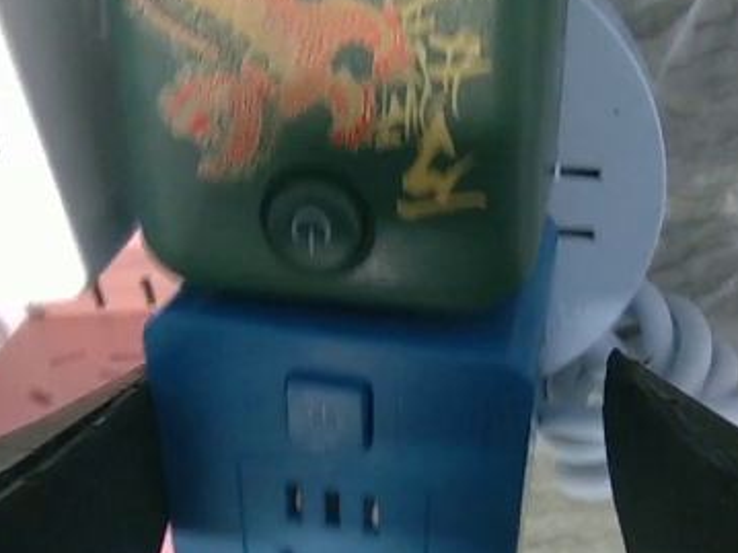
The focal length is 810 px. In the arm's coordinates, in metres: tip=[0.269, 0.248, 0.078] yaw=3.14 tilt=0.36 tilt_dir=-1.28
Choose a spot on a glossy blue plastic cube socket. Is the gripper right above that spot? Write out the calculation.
Glossy blue plastic cube socket: at (346, 447)
Going straight down, the gripper lands at: (394, 378)
Gap right in the image ≈ -0.002 m
Gap up in the image ≈ 0.010 m (as if seen from straight overhead; perspective puts the point's pixel below the landing spot)
Image right, in the arm's axes = (cos(yaw), sin(yaw)) = (cos(3.14), sin(3.14)) = (-1.000, 0.002)
Image up, in the arm's axes = (-sin(yaw), cos(yaw)) = (-0.002, -1.000)
Move = gap right × image right + gap up × image up = -0.002 × (-1.000, 0.002) + 0.010 × (-0.002, -1.000) = (0.002, -0.010) m
Target = tip + move = (0.269, 0.248) + (0.002, -0.010) = (0.271, 0.238) m
Length of the move = √(0.002² + (-0.010)²) = 0.010 m
Lined up (within 0.02 m)? 0.010 < 0.02, so yes
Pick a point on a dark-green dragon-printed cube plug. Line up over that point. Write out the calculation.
Dark-green dragon-printed cube plug: at (340, 25)
Going straight down, the gripper lands at: (394, 378)
Gap right in the image ≈ -0.001 m
Gap up in the image ≈ 0.070 m
Image right, in the arm's axes = (cos(yaw), sin(yaw)) = (cos(3.14), sin(3.14)) = (-1.000, 0.002)
Image up, in the arm's axes = (-sin(yaw), cos(yaw)) = (-0.002, -1.000)
Move = gap right × image right + gap up × image up = -0.001 × (-1.000, 0.002) + 0.070 × (-0.002, -1.000) = (0.001, -0.070) m
Target = tip + move = (0.269, 0.248) + (0.001, -0.070) = (0.270, 0.178) m
Length of the move = √(0.001² + (-0.070)²) = 0.070 m
Lined up to begin with (within 0.02 m)? 0.070 ≥ 0.02, so no
